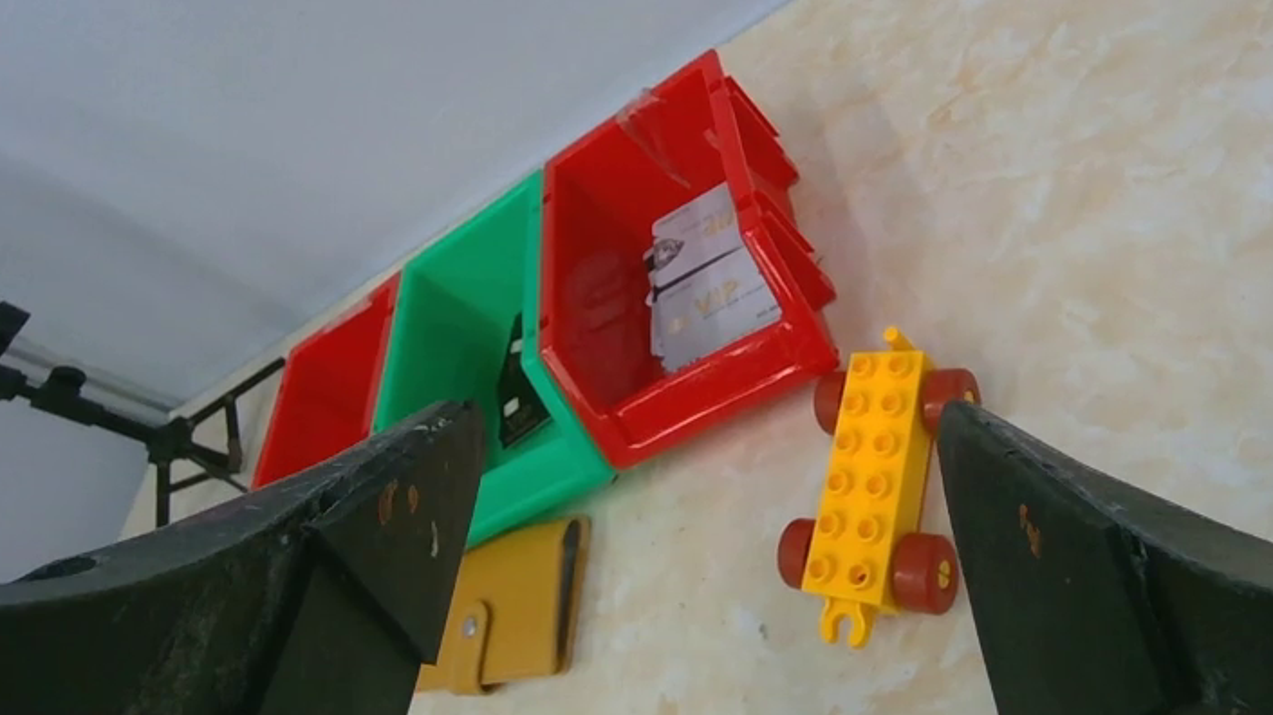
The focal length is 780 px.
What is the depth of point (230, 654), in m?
0.073
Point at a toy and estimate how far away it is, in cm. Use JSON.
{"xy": [860, 560], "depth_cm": 27.0}
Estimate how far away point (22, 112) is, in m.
0.575
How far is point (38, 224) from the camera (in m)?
0.662
